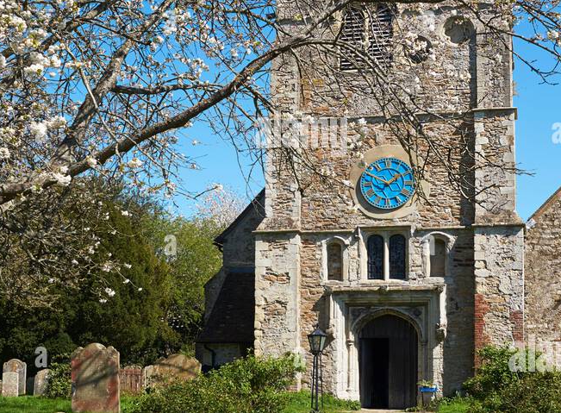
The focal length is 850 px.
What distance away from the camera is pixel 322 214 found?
24.4 meters

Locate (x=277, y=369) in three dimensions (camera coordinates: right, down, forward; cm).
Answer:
(-4, 305, 1602)

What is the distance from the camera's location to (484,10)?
936 cm

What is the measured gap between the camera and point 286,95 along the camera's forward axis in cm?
2441

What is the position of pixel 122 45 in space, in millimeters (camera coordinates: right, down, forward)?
(-1852, -1895, 9928)

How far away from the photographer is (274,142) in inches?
385

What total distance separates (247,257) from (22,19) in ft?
75.2

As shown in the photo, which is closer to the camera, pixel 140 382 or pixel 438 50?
pixel 438 50

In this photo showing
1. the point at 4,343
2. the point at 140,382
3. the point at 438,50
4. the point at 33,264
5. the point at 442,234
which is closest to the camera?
the point at 438,50

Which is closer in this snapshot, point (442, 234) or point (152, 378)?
point (152, 378)

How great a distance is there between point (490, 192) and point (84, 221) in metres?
11.3

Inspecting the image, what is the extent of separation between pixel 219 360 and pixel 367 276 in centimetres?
604

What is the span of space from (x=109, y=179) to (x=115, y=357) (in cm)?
655

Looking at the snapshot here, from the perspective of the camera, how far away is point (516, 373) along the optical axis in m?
18.9

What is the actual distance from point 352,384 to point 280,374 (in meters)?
8.07

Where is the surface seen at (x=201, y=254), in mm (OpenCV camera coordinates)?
(-4631, 2812, 49831)

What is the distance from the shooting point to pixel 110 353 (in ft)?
49.7

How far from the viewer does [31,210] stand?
13.8 meters

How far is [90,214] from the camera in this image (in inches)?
686

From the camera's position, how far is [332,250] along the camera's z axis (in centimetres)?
2429

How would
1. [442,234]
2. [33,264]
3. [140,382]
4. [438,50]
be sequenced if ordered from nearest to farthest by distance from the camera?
[438,50] < [33,264] < [140,382] < [442,234]

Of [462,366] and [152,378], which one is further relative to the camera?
[462,366]

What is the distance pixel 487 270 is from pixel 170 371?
953 cm
